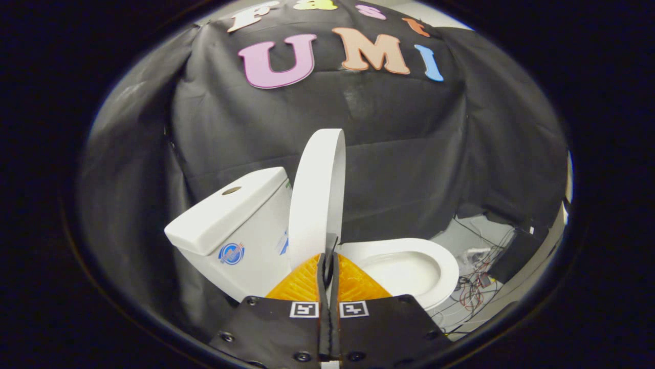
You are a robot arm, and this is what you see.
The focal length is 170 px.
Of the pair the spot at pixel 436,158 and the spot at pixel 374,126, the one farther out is the spot at pixel 436,158.
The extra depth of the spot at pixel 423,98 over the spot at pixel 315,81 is 100 mm.
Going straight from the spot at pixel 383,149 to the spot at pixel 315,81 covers 436 mm.
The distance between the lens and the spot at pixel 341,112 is 588 mm.
